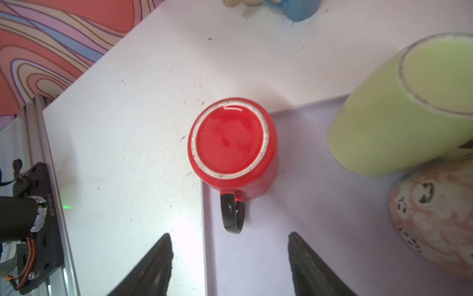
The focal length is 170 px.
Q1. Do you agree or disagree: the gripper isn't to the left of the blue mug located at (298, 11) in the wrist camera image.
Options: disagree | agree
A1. disagree

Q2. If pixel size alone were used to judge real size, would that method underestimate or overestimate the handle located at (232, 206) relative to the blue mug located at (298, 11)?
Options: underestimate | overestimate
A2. overestimate

